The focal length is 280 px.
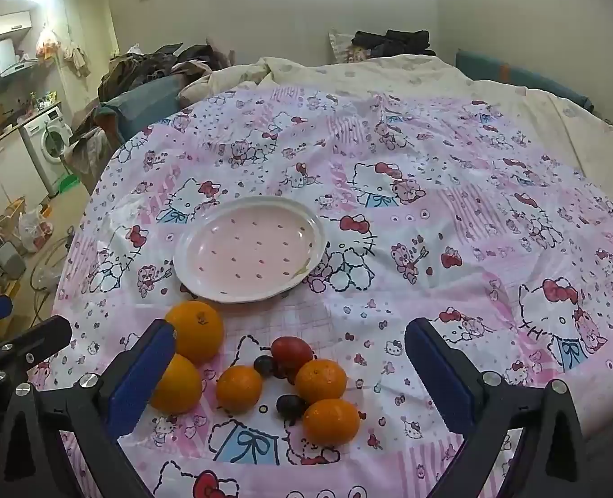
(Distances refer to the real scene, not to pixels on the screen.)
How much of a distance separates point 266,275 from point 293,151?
0.32 m

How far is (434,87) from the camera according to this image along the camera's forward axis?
35.38 inches

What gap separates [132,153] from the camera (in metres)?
0.49

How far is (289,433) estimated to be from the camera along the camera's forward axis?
191mm

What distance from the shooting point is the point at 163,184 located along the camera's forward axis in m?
0.47

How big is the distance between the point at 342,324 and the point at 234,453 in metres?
0.16

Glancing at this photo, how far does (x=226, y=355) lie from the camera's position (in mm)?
256

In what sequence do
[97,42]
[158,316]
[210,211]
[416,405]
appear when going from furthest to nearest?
1. [97,42]
2. [210,211]
3. [158,316]
4. [416,405]

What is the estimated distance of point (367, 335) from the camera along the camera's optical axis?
0.847 feet

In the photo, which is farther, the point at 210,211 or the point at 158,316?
the point at 210,211

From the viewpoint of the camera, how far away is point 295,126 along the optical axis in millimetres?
593

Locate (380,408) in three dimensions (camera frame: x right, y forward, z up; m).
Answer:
(0.063, 0.196, -0.131)

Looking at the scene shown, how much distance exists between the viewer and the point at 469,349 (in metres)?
0.22

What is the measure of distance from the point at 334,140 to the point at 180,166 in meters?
0.32

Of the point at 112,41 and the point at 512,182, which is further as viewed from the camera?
the point at 112,41

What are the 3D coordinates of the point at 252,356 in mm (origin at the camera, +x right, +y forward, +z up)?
(-51, 255, -105)

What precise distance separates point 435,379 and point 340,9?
1.83 m

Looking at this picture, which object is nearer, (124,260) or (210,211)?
(124,260)

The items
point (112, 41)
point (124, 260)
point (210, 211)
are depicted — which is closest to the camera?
point (124, 260)

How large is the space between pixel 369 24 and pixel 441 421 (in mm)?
1852

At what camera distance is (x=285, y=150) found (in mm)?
550

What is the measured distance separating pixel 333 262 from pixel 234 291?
121 millimetres

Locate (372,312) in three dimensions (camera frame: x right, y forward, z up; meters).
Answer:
(0.068, 0.276, -0.065)
